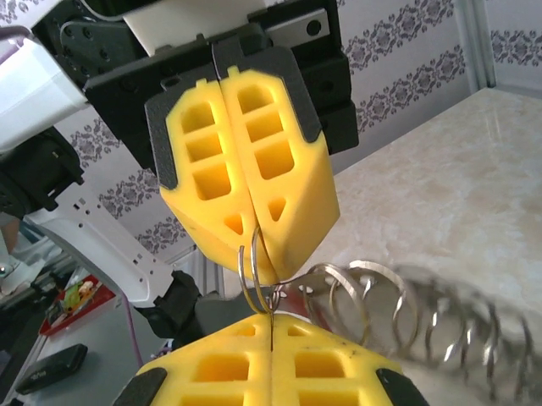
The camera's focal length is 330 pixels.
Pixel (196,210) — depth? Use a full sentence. Along the camera's viewing axis, pixel (196,210) is 9.2 cm out.
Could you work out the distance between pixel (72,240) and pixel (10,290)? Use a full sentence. Pixel (72,240) and pixel (10,290) sit about 109.2 cm from each other.
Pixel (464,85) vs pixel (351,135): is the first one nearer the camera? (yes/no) no
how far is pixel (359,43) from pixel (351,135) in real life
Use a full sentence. The estimated distance from pixel (359,43) to pixel (351,135) is 64.6 cm.
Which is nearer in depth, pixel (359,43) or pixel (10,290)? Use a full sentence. Pixel (359,43) and pixel (10,290) differ in depth, and the closer of them is pixel (359,43).
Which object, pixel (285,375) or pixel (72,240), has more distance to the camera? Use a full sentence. Of pixel (285,375) and pixel (72,240), the one sitting further away is pixel (72,240).
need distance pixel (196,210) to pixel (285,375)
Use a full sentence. From pixel (196,210) to pixel (285,375) it is 4.9 cm.
